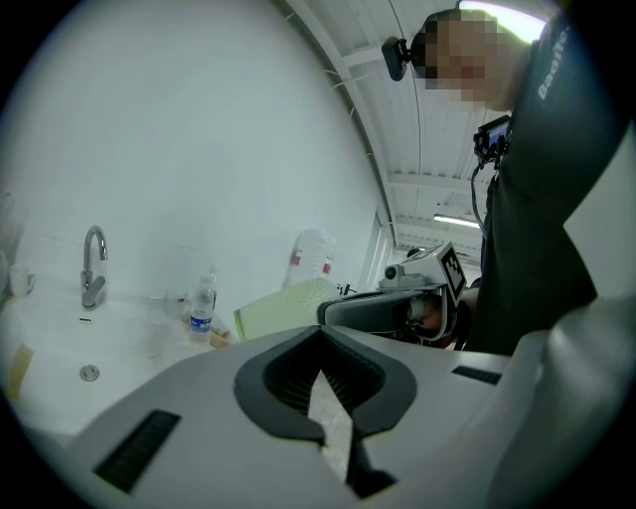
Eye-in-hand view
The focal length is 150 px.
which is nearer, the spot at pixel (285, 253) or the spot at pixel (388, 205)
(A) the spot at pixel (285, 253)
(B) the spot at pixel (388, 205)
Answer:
(A)
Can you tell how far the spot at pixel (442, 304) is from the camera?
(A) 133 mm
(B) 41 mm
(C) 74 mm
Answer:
(A)
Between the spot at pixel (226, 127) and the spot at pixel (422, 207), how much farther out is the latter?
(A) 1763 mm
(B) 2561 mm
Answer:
(B)
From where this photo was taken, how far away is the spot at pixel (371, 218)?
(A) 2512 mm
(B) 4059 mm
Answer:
(A)
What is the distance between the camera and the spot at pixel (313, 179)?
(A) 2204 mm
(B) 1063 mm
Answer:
(B)
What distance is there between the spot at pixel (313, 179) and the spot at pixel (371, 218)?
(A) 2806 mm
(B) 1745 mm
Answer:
(B)
